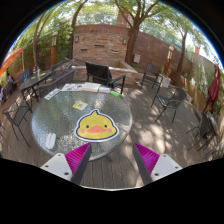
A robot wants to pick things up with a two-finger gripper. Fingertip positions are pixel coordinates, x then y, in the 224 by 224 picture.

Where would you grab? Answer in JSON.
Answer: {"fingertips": [[46, 140], [58, 141]]}

